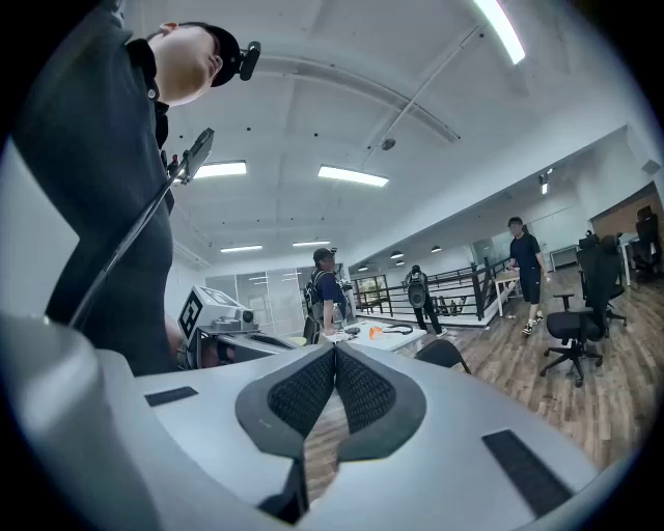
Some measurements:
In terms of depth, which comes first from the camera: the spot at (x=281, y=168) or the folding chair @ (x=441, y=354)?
Between the spot at (x=281, y=168) and the folding chair @ (x=441, y=354), the one that comes first in depth is the folding chair @ (x=441, y=354).

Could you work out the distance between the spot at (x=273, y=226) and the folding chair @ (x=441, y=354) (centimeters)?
The folding chair @ (x=441, y=354) lies at a distance from the spot at (x=273, y=226) of about 510.8 cm.

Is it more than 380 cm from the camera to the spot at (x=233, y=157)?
no

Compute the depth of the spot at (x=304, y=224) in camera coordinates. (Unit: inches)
From where the picture was taken, the spot at (x=304, y=224) is about 204.3 in away.

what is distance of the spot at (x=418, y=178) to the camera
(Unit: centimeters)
The spot at (x=418, y=178) has a depth from the camera of 309.6 cm.

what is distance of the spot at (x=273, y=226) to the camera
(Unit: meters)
The camera sees the spot at (x=273, y=226) at a depth of 4.747 m.

